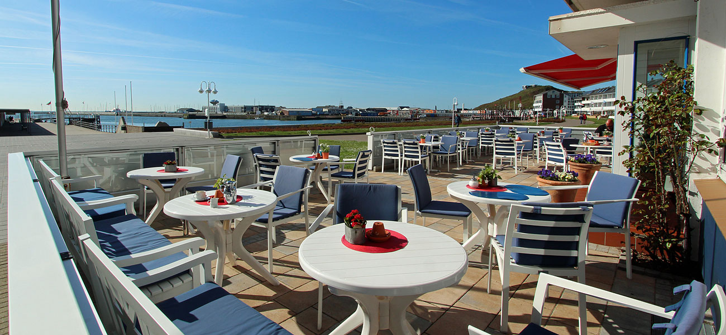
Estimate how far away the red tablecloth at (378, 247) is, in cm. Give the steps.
Edge pixels: (345, 246), (406, 238)
True size ~ 31.5 cm
Size in pixels = sqrt((406 - 345)**2 + (246 - 238)**2) = 62 px
Focal length ~ 370 px
Depth = focal length * true size / size in pixels = 370 * 31.5 / 62 = 188.0 cm
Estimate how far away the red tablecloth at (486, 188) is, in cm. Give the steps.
Edge pixels: (466, 187), (506, 189)
True size ~ 34.8 cm
Size in pixels = sqrt((506 - 466)**2 + (189 - 187)**2) = 40 px
Depth = focal length * true size / size in pixels = 370 * 34.8 / 40 = 321.9 cm
